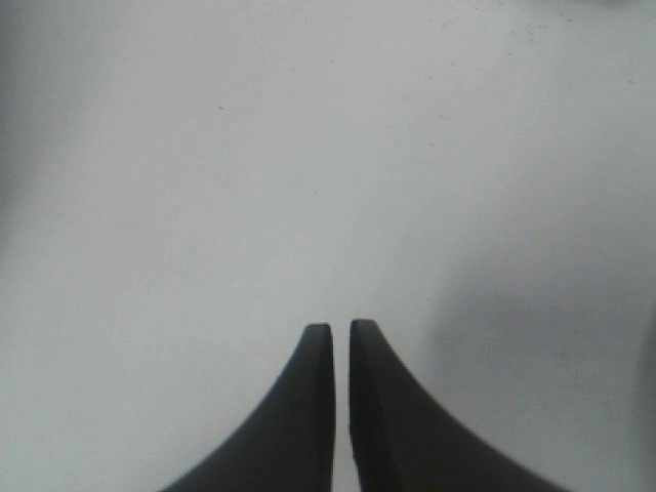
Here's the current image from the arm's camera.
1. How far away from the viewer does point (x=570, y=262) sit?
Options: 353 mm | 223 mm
223 mm
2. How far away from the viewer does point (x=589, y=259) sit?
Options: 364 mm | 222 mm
222 mm
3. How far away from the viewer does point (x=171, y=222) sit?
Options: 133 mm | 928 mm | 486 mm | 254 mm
254 mm
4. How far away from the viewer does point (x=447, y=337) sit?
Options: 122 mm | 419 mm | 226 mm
226 mm
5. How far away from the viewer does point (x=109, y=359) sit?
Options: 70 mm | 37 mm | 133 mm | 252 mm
252 mm
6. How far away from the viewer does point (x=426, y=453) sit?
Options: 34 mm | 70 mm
70 mm
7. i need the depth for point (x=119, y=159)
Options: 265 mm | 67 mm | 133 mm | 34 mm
265 mm
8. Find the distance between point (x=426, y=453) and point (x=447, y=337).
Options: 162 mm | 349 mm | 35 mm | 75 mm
162 mm
